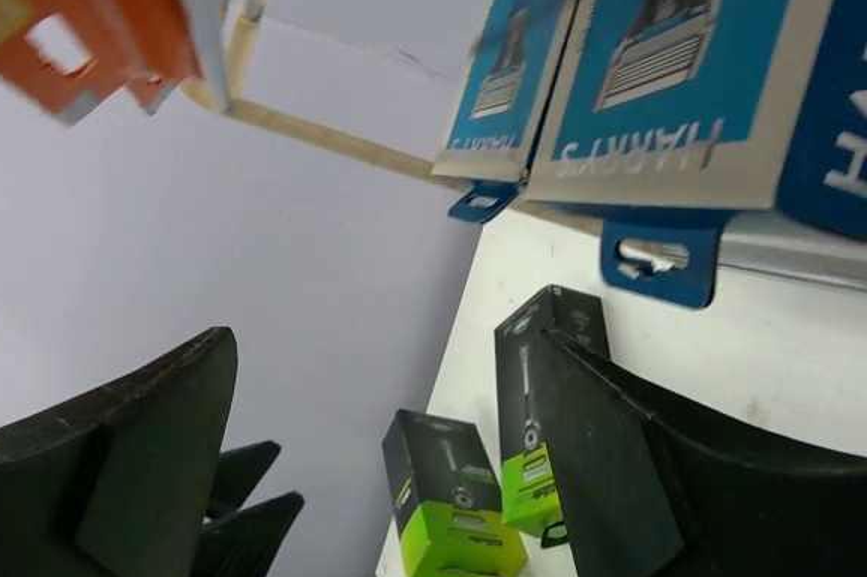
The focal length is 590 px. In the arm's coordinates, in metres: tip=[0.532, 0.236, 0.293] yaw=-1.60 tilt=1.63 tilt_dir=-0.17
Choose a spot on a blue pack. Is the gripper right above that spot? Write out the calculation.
Blue pack: pixel (708, 101)
Going straight down, the gripper lands at: (578, 386)
Error right in the image ≈ 0.074 m
Error up in the image ≈ 0.035 m
Image right, in the arm's axes = (cos(yaw), sin(yaw)) = (cos(-1.60), sin(-1.60)) = (-0.029, -1.000)
Image up, in the arm's axes = (-sin(yaw), cos(yaw)) = (1.000, -0.029)
Move = error right × image right + error up × image up = 0.074 × (-0.029, -1.000) + 0.035 × (1.000, -0.029) = (0.033, -0.075) m
Target = tip + move = (0.532, 0.236) + (0.033, -0.075) = (0.565, 0.161) m
Distance to move = √(0.033² + (-0.075)²) = 0.082 m
Lined up (within 0.02 m)? 0.082 ≥ 0.02, so no
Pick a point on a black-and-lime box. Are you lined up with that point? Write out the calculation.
Black-and-lime box: pixel (458, 546)
Going straight down, the gripper lands at: (578, 386)
Error right in the image ≈ -0.357 m
Error up in the image ≈ 0.120 m (as if seen from straight overhead; perspective puts the point's pixel below the landing spot)
Image right, in the arm's axes = (cos(yaw), sin(yaw)) = (cos(-1.60), sin(-1.60)) = (-0.029, -1.000)
Image up, in the arm's axes = (-sin(yaw), cos(yaw)) = (1.000, -0.029)
Move = error right × image right + error up × image up = -0.357 × (-0.029, -1.000) + 0.120 × (1.000, -0.029) = (0.130, 0.354) m
Target = tip + move = (0.532, 0.236) + (0.130, 0.354) = (0.662, 0.590) m
Distance to move = √(0.130² + 0.354²) = 0.377 m
Lined up (within 0.02 m)? 0.377 ≥ 0.02, so no
